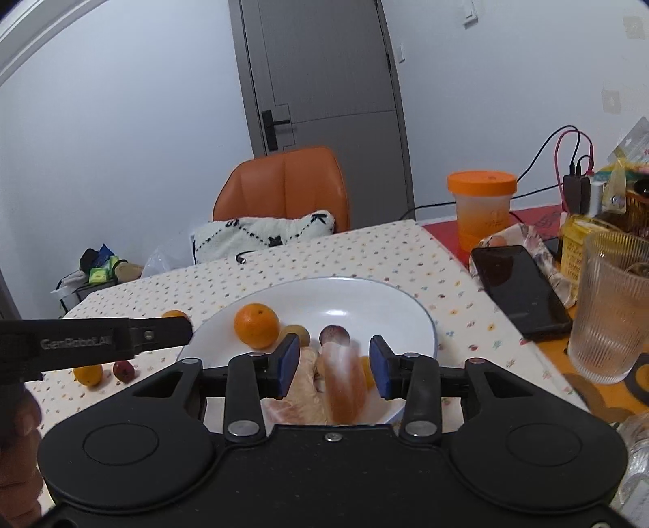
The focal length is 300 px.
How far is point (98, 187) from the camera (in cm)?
147.3
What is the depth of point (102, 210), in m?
1.531
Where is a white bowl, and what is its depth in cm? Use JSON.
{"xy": [366, 307], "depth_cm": 27.7}
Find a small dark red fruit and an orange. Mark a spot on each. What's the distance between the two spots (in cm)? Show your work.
Small dark red fruit: at (122, 369), depth ~ 24.6 cm
Orange: at (255, 321), depth ~ 25.8 cm
Offset in the image plane ~ 16.2 cm
Depth offset = 25.8 - 24.6 = 1.2 cm
Distance = sqrt(offset in the image plane**2 + depth offset**2) = sqrt(16.2**2 + 1.2**2) = 16.2 cm
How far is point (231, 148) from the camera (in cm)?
155.7
